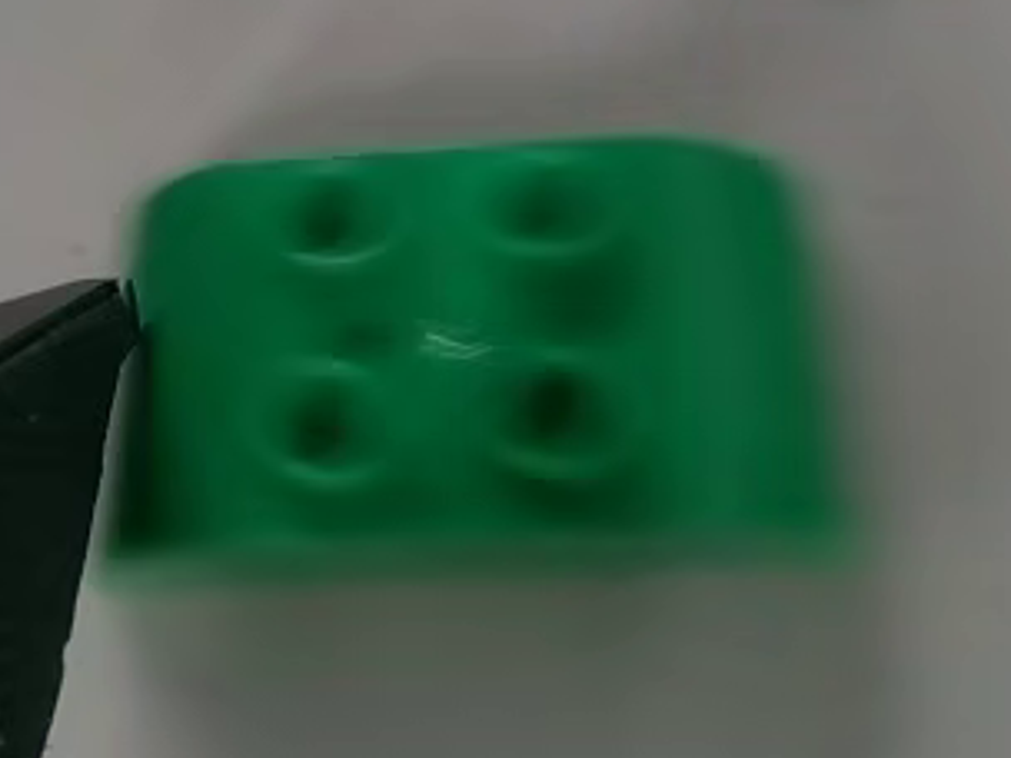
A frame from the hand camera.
**Question:** Let me know the length of the green block at <483, 354>.
**Answer:** 54 mm

**Question:** Width across the green block at <483, 354>, please.
**Answer:** 32 mm

**Question:** How far away from the viewer does the green block at <483, 354> sit?
**Answer:** 97 mm

